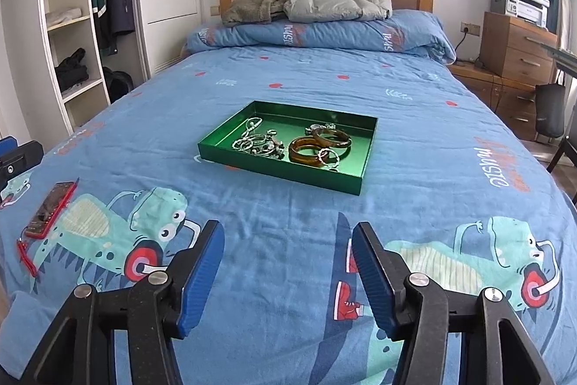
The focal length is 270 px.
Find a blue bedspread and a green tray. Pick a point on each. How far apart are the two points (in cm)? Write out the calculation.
Blue bedspread: pixel (288, 345), depth ≈ 22.2 cm
Green tray: pixel (285, 119), depth ≈ 62.0 cm
Difference in the image plane ≈ 27.5 cm
Depth difference = 62.0 − 22.2 = 39.8 cm
Total distance = √(difference in the image plane² + depth difference²) = √(27.5² + 39.8²) = 48.4 cm
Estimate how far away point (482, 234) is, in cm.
30.0
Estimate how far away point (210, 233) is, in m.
0.103
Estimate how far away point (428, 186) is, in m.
0.401
